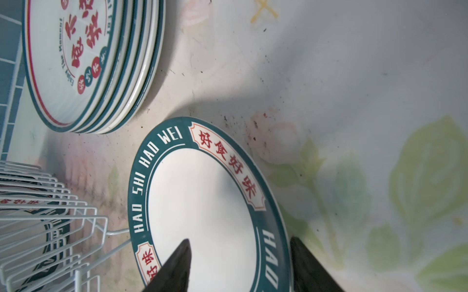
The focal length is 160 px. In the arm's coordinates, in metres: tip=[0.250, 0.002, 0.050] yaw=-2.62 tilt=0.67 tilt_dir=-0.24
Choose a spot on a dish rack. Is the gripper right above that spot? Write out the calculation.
Dish rack: pixel (54, 232)
Where the gripper would land: (253, 229)
Error right in the image: about -0.351 m
Error up in the image: about -0.076 m
Image right, in the arm's axes = (cos(yaw), sin(yaw)) = (cos(-2.62), sin(-2.62)) = (-0.867, -0.498)
Image up, in the arm's axes = (-sin(yaw), cos(yaw)) = (0.498, -0.867)
Move = error right * image right + error up * image up = -0.351 * (-0.867, -0.498) + (-0.076) * (0.498, -0.867) = (0.266, 0.241) m
Goal = tip + move = (0.250, 0.002) + (0.266, 0.241) = (0.516, 0.243) m
Distance to move = sqrt(0.266^2 + 0.241^2) = 0.359 m
Lined up (within 0.02 m)? 0.359 >= 0.02, so no
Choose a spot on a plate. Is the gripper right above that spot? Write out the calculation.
Plate: pixel (200, 196)
Where the gripper would land: (253, 229)
Error right in the image: about -0.052 m
Error up in the image: about 0.014 m
Image right, in the arm's axes = (cos(yaw), sin(yaw)) = (cos(-2.62), sin(-2.62)) = (-0.867, -0.498)
Image up, in the arm's axes = (-sin(yaw), cos(yaw)) = (0.498, -0.867)
Move = error right * image right + error up * image up = -0.052 * (-0.867, -0.498) + 0.014 * (0.498, -0.867) = (0.052, 0.014) m
Goal = tip + move = (0.250, 0.002) + (0.052, 0.014) = (0.302, 0.016) m
Distance to move = sqrt(0.052^2 + 0.014^2) = 0.054 m
Lined up (within 0.02 m)? 0.054 >= 0.02, so no
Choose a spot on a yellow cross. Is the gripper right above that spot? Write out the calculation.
Yellow cross: pixel (254, 18)
Where the gripper would land: (253, 229)
Error right in the image: about -0.005 m
Error up in the image: about 0.145 m
Image right, in the arm's axes = (cos(yaw), sin(yaw)) = (cos(-2.62), sin(-2.62)) = (-0.867, -0.498)
Image up, in the arm's axes = (-sin(yaw), cos(yaw)) = (0.498, -0.867)
Move = error right * image right + error up * image up = -0.005 * (-0.867, -0.498) + 0.145 * (0.498, -0.867) = (0.077, -0.123) m
Goal = tip + move = (0.250, 0.002) + (0.077, -0.123) = (0.327, -0.121) m
Distance to move = sqrt(0.077^2 + (-0.123)^2) = 0.145 m
Lined up (within 0.02 m)? 0.145 >= 0.02, so no
